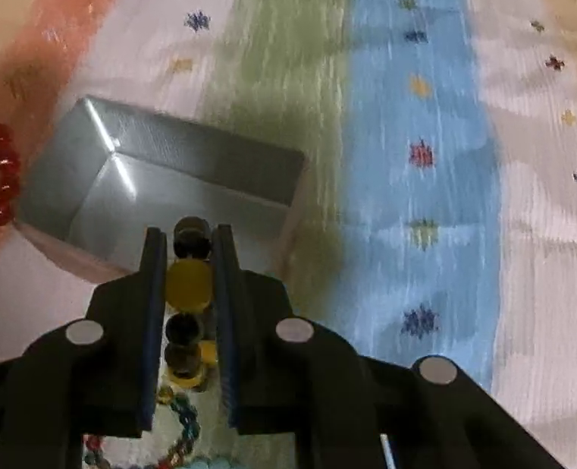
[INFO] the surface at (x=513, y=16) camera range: 392 millimetres
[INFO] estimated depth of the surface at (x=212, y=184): 307 millimetres
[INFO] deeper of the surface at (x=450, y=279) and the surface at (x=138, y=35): the surface at (x=138, y=35)
